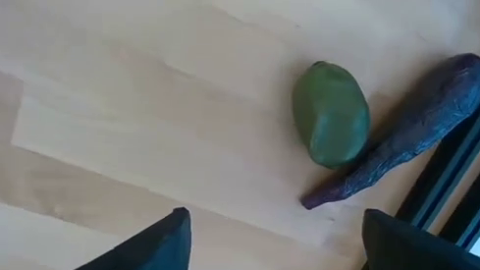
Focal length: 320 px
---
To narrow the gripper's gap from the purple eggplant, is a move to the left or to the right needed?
right
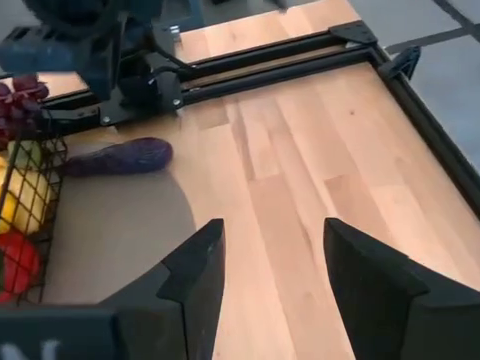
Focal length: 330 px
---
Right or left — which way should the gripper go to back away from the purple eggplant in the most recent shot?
right
